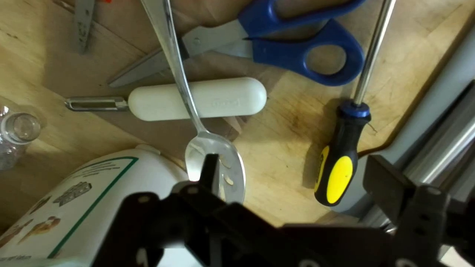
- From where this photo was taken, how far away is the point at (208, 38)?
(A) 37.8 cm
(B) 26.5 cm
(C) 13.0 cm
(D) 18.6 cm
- D
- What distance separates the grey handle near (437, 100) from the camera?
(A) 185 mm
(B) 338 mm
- A
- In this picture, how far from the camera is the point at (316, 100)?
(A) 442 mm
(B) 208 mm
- B
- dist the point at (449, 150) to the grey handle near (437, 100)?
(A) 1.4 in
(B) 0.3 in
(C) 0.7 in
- A
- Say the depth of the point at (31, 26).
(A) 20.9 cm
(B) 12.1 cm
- A
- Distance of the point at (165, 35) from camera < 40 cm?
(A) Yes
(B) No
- A
